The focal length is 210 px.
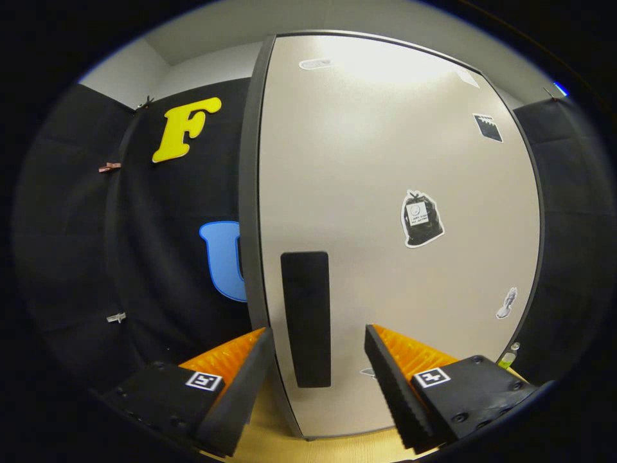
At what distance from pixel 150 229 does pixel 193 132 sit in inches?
16.86

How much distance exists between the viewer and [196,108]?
0.60m

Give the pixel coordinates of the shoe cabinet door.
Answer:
[390, 161]

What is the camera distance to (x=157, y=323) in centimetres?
58.4

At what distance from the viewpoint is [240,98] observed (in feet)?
1.98

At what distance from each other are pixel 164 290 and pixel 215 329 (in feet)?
0.81

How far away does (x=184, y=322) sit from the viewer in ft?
2.00

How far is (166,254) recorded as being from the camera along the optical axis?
61.1cm

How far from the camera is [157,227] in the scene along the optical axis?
0.61m

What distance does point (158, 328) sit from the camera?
581 millimetres

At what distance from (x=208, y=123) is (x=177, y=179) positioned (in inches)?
10.11

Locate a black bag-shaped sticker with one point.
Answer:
(422, 219)

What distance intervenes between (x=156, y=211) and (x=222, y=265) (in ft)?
1.12

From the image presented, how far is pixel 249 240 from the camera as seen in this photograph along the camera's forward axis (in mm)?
186

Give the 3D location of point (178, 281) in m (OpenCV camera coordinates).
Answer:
(-0.450, 0.190, 0.610)

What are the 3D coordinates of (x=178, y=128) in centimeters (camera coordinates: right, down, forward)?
(-50.0, -45.7, 59.8)

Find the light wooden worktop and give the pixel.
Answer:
[268,438]
